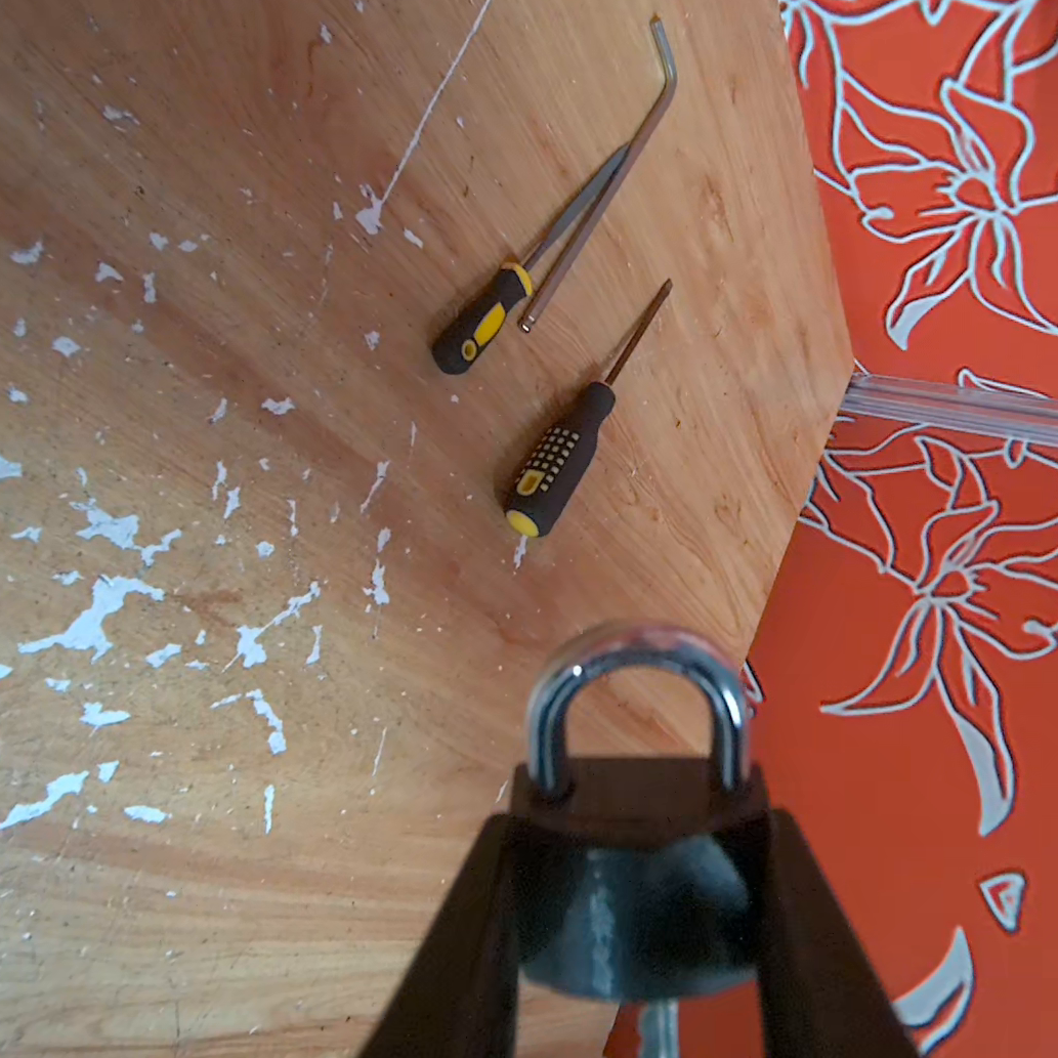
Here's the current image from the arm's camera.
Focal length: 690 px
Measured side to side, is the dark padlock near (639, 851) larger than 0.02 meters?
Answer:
Yes
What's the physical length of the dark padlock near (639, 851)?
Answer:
0.046 meters
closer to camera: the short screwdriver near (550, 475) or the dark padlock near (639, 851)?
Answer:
The dark padlock
